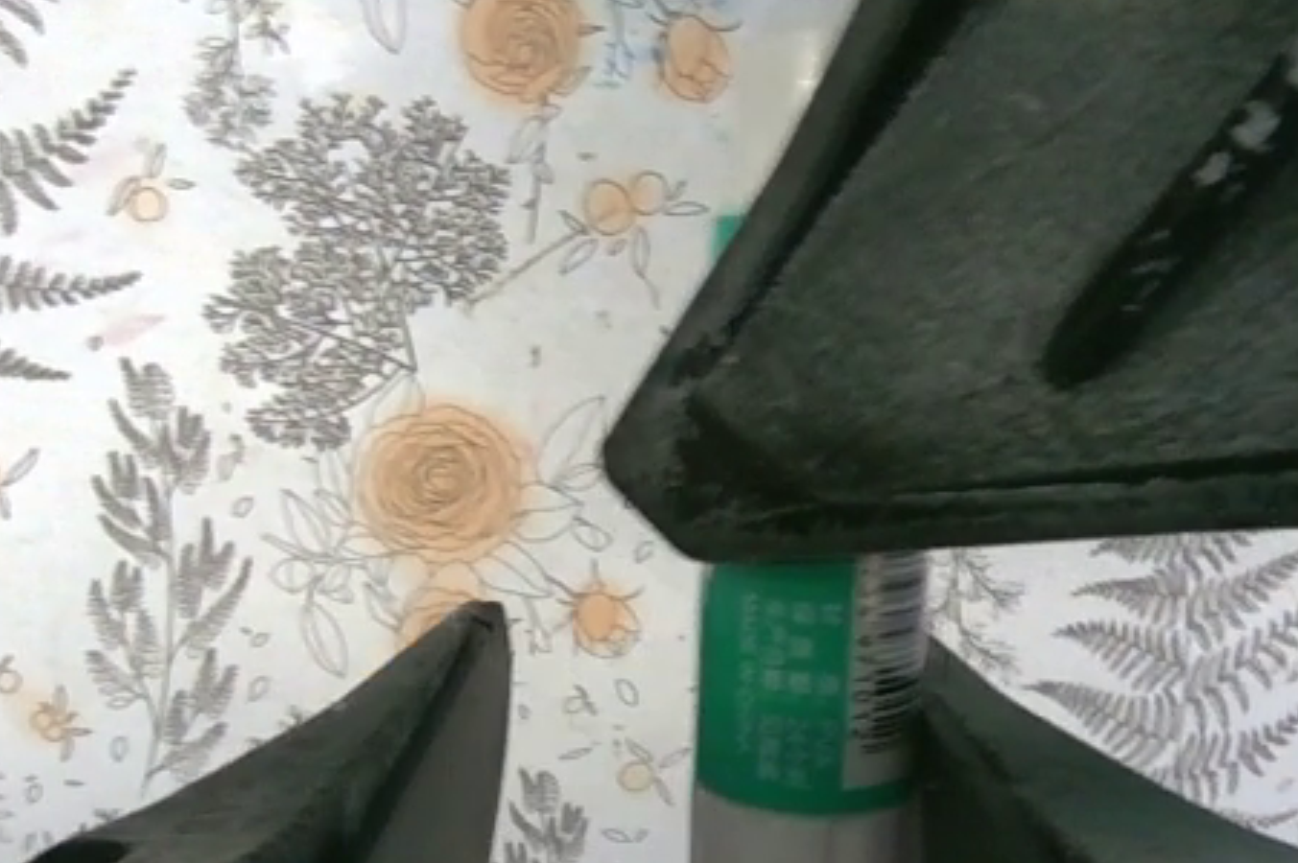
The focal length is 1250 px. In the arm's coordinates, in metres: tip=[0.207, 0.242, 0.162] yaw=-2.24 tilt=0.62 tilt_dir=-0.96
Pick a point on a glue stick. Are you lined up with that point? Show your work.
Glue stick: pixel (804, 737)
Spot straight below the gripper: (675, 630)
Offset right in the image ≈ 0.001 m
Offset up in the image ≈ 0.012 m (as if seen from straight overhead; perspective puts the point's pixel below the landing spot)
Image right, in the arm's axes = (cos(yaw), sin(yaw)) = (cos(-2.24), sin(-2.24)) = (-0.620, -0.784)
Image up, in the arm's axes = (-sin(yaw), cos(yaw)) = (0.784, -0.620)
Move = offset right · image right + offset up · image up = 0.001 · (-0.620, -0.784) + 0.012 · (0.784, -0.620) = (0.009, -0.008) m
Goal = tip + move = (0.207, 0.242) + (0.009, -0.008) = (0.216, 0.234) m
Length of the move = √(0.009² + (-0.008)²) = 0.012 m
Lined up (within 0.02 m)? 0.012 < 0.02, so yes
